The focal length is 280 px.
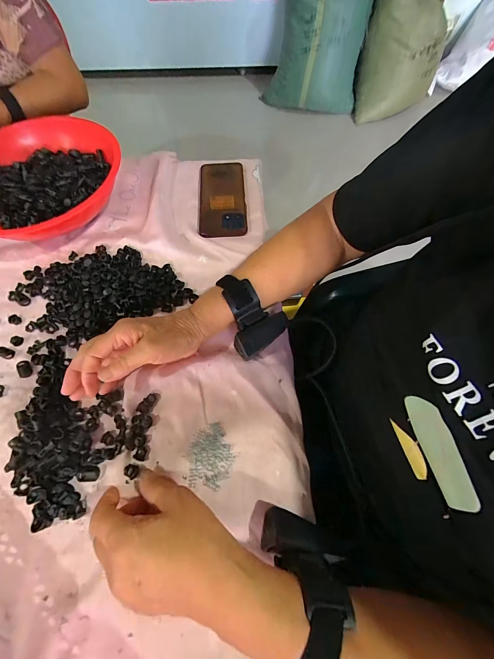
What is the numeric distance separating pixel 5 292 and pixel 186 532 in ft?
1.282

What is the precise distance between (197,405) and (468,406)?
0.819 ft

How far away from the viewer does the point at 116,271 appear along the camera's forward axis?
37.9cm

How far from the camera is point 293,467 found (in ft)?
1.064

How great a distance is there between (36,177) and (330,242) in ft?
1.475

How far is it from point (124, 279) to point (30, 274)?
151 mm

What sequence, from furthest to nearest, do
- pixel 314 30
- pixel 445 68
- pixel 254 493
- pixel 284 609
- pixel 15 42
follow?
pixel 445 68, pixel 314 30, pixel 15 42, pixel 254 493, pixel 284 609

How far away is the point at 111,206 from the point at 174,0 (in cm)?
169.2

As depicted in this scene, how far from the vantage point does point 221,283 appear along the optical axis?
0.341 m

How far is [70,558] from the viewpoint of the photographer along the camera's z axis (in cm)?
29.1

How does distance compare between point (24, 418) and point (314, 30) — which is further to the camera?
point (314, 30)

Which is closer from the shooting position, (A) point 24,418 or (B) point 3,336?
(A) point 24,418

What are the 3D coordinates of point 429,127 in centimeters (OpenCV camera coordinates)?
(17.0, -19.2, 24.8)

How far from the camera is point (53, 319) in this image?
0.366 m

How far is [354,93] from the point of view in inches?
51.98

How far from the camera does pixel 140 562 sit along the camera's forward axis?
0.224 metres

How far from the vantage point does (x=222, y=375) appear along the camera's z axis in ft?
1.131

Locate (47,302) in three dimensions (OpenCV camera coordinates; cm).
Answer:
(-27.9, -4.1, 37.4)

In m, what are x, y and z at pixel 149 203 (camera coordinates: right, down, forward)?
(-0.165, -0.214, 0.434)

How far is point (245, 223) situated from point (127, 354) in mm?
268

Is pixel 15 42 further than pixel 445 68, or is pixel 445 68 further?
pixel 445 68

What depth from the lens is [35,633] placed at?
0.272m

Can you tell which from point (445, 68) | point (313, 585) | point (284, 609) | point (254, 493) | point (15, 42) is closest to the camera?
point (284, 609)
